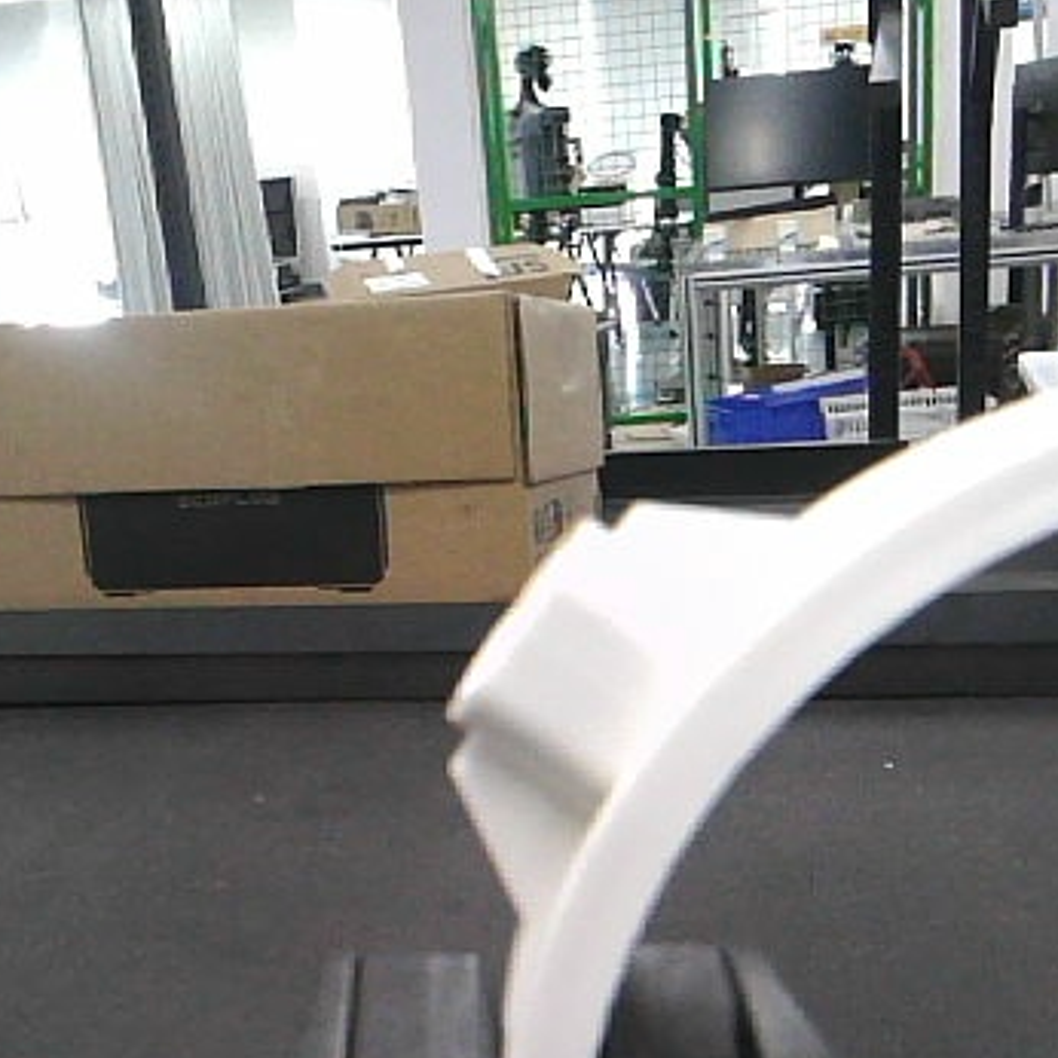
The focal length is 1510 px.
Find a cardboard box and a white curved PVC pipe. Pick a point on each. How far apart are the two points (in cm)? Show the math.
Cardboard box: at (310, 454), depth: about 107.6 cm
White curved PVC pipe: at (671, 637), depth: about 8.7 cm
Gap in the image plane: about 21.9 cm
Depth gap = 107.6 - 8.7 = 98.9 cm
Straight-line distance = sqrt(gap in the image plane^2 + depth gap^2) = sqrt(21.9^2 + 98.9^2) = 101.3 cm
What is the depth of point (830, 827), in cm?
85.4
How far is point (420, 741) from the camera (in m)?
1.027
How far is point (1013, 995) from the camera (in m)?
0.686
